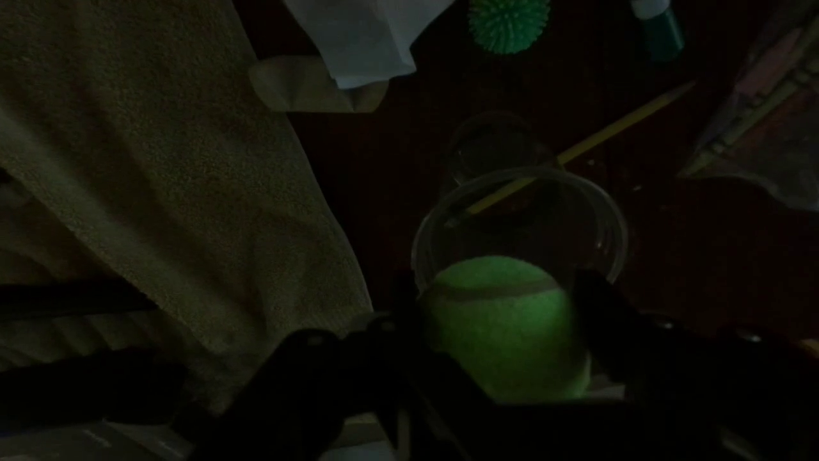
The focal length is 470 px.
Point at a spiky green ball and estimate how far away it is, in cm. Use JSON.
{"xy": [507, 21], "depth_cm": 22.1}
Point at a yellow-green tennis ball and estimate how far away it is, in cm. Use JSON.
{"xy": [496, 305], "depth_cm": 14.1}
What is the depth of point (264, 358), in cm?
41.7
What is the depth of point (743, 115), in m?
0.270
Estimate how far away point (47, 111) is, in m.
0.266
